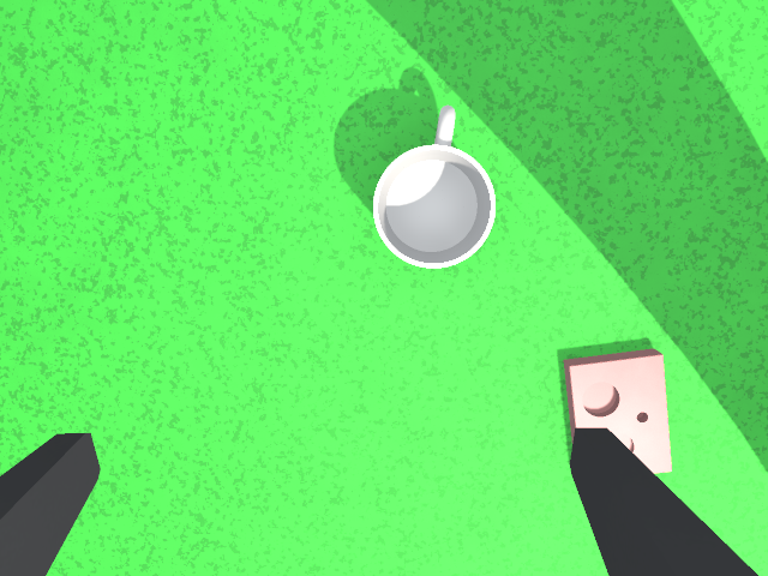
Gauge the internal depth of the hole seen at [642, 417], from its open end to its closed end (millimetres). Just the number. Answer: 8
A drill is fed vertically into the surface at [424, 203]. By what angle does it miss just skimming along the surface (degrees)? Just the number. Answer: 90
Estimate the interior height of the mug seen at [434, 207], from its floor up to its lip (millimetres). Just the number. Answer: 57
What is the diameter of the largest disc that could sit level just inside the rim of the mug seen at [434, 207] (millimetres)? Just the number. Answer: 70
